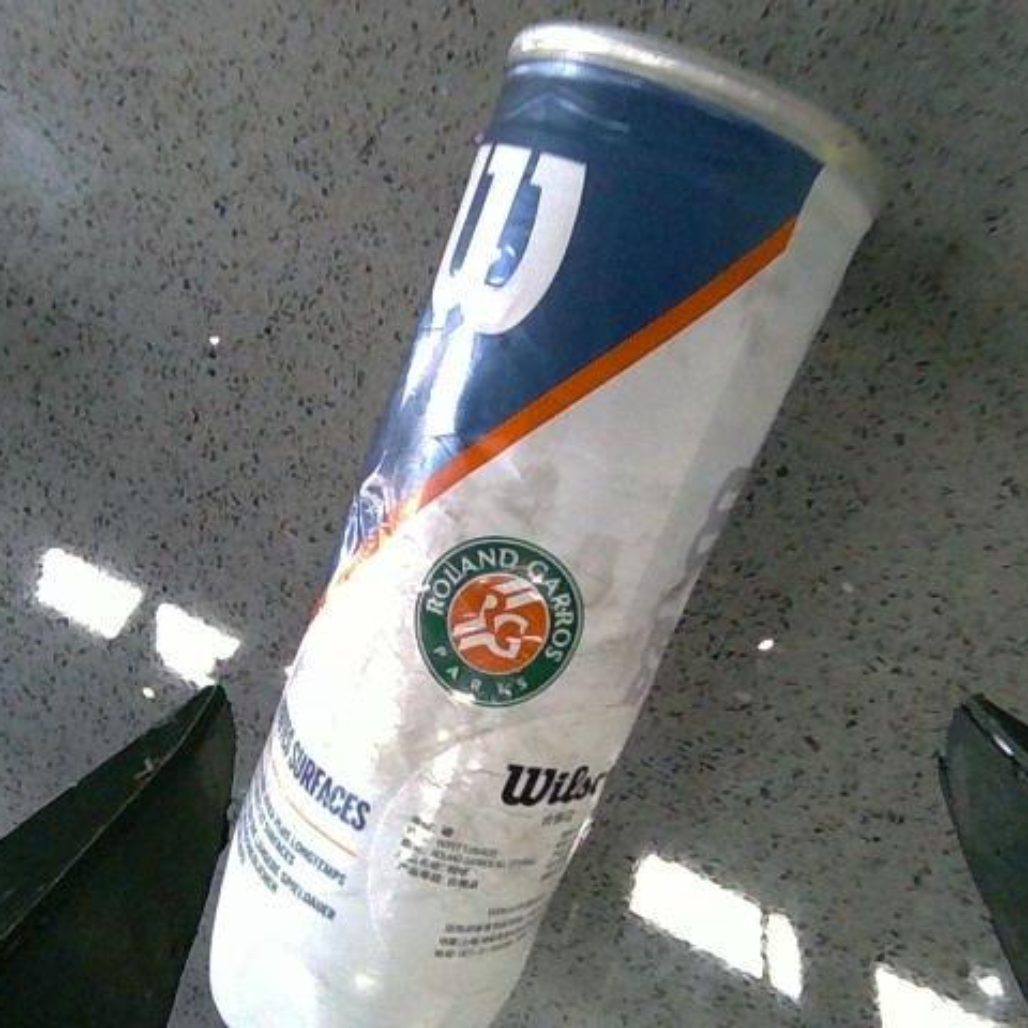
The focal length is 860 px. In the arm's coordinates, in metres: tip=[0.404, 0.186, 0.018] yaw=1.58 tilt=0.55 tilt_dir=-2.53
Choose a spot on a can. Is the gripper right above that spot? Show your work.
Can: at (662, 219)
Spot straight below the gripper: (645, 634)
Gap right in the picture ≈ 0.004 m
Gap up in the picture ≈ 0.066 m
Picture right, in the arm's axes = (cos(yaw), sin(yaw)) = (cos(1.58), sin(1.58)) = (-0.009, 1.000)
Picture up, in the arm's axes = (-sin(yaw), cos(yaw)) = (-1.000, -0.009)
Move = gap right × picture right + gap up × picture up = 0.004 × (-0.009, 1.000) + 0.066 × (-1.000, -0.009) = (-0.066, 0.003) m
New position = tip + move = (0.404, 0.186) + (-0.066, 0.003) = (0.338, 0.189) m
Distance to move = √((-0.066)² + 0.003²) = 0.066 m
Lined up (within 0.02 m)? 0.066 ≥ 0.02, so no
